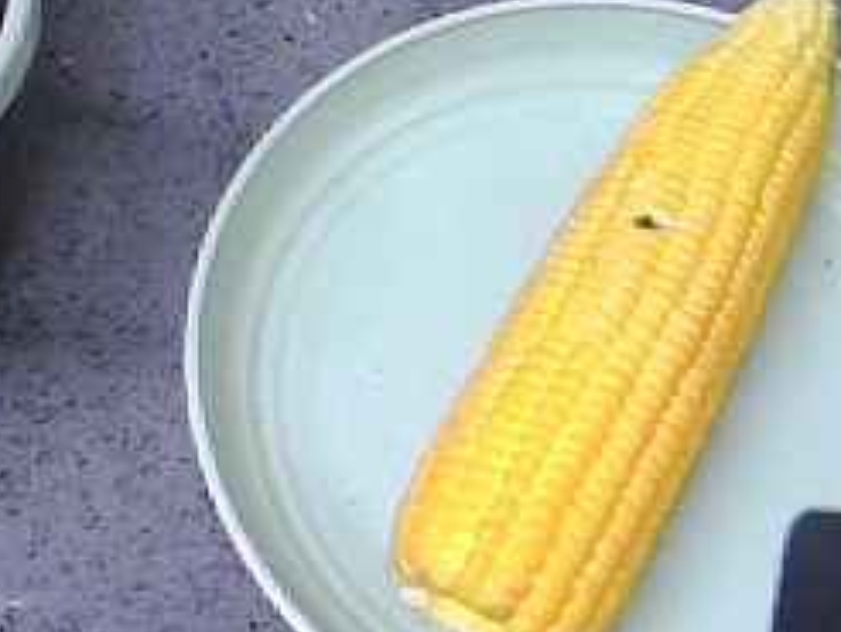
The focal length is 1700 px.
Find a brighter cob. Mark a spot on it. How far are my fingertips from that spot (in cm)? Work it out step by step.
Where the fingertips would meet: pixel (281, 628), depth ≈ 12.0 cm
Brighter cob: pixel (558, 462), depth ≈ 33.9 cm
Ahead = object depth - fingertip depth = 33.9 - 12.0 = 21.9 cm
Right of the fingertips ≈ 5.5 cm
Down from the fingertips ≈ 2.2 cm
Total distance = √(ahead² + right² + down²) = √(21.9² + 5.5² + 2.2²) = 22.7 cm
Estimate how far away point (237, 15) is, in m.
0.465
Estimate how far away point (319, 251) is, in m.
0.412
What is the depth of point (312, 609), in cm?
35.3
